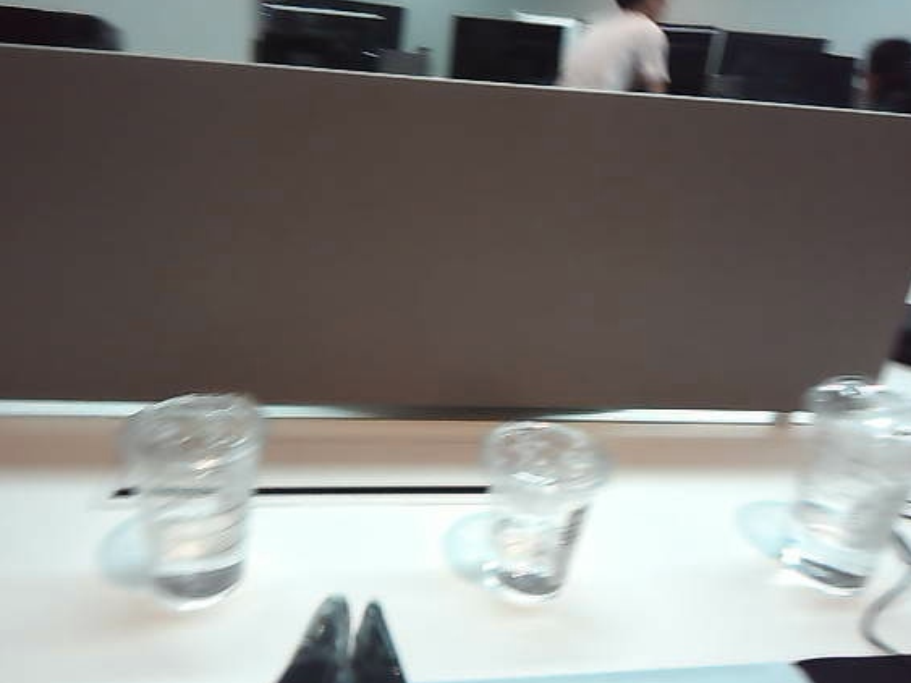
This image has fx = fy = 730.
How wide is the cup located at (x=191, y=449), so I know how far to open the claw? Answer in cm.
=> ~7.3 centimetres
